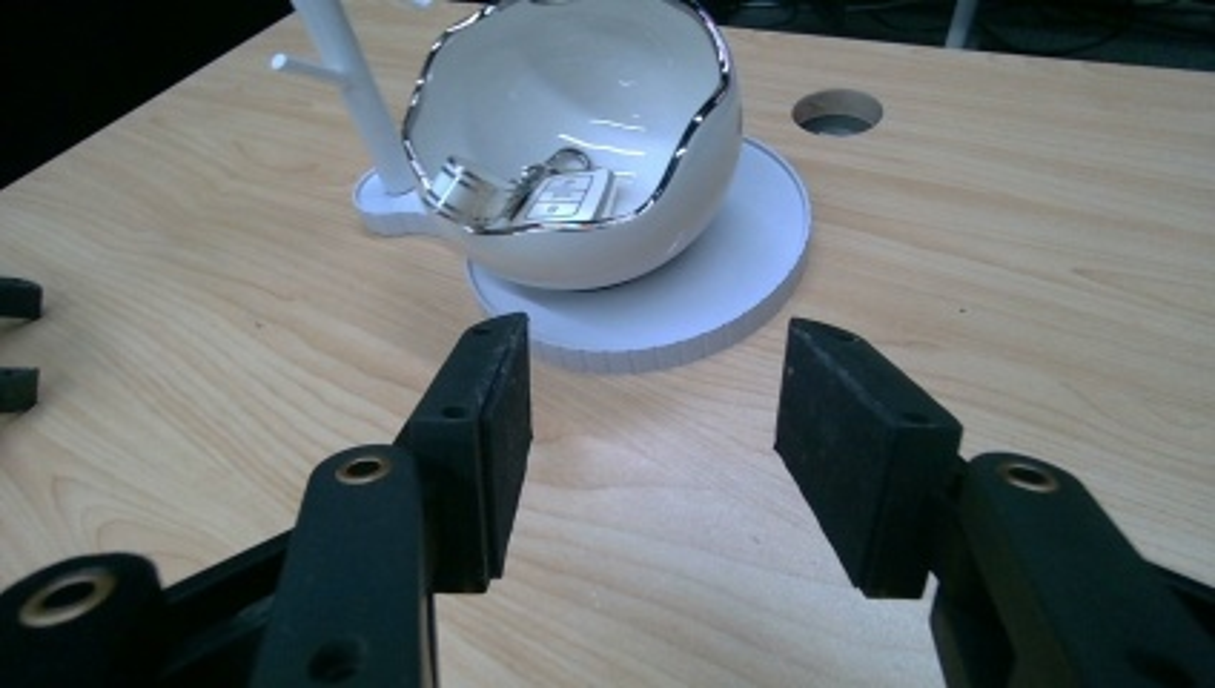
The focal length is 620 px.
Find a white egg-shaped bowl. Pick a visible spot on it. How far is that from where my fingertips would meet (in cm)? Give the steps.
Where the fingertips would meet: pixel (655, 391), depth ≈ 11.2 cm
White egg-shaped bowl: pixel (600, 78), depth ≈ 29.0 cm
Forward = object depth − fingertip depth = 29.0 − 11.2 = 17.8 cm
Right of the fingertips ≈ -1.1 cm
Down from the fingertips ≈ -13.3 cm
Straight-line distance = √(forward² + right² + down²) = √(17.8² + (-1.1)² + (-13.3)²) = 22.2 cm
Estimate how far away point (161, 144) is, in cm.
47.3
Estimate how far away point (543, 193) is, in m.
0.284
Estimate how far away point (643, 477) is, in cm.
23.1
